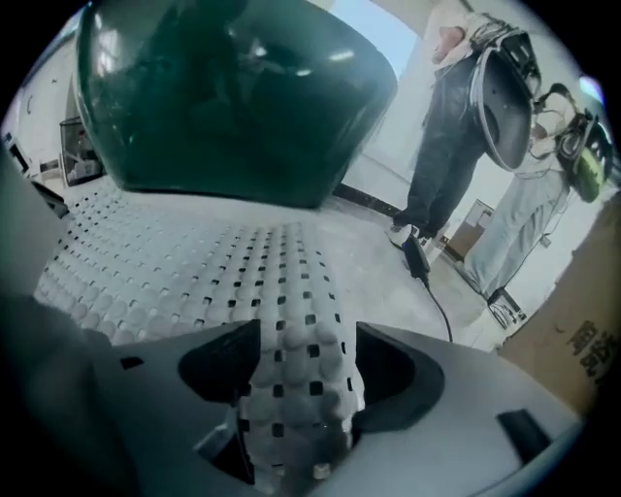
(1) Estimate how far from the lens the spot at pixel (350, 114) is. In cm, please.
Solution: Somewhere near 28.5 centimeters.
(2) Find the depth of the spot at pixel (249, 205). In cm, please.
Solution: Looks like 37.7 centimeters.
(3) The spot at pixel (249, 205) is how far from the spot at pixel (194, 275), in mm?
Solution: ~293 millimeters
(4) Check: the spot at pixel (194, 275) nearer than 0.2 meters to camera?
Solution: Yes
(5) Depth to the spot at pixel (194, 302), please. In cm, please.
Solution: The depth is 11.2 centimeters.
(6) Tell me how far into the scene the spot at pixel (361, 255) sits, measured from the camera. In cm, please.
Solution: That's 33.4 centimeters.
